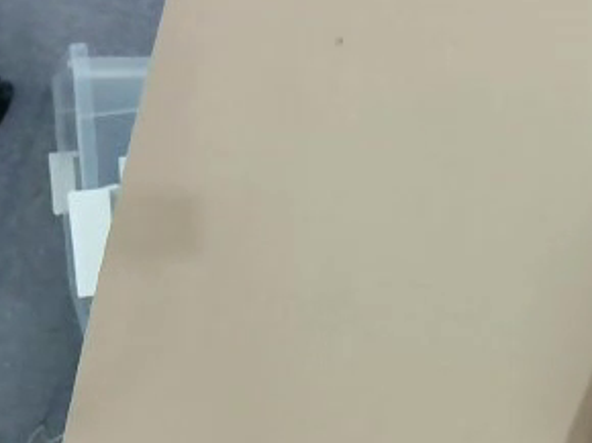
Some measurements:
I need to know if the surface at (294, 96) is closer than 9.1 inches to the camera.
No.
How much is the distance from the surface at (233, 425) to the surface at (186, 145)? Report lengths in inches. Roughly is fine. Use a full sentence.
The real-world distance between the surface at (233, 425) and the surface at (186, 145) is approximately 5 inches.
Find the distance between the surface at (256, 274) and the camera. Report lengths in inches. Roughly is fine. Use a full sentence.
Looking through the camera, the surface at (256, 274) is about 13 inches away.
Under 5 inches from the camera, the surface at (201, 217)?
No.
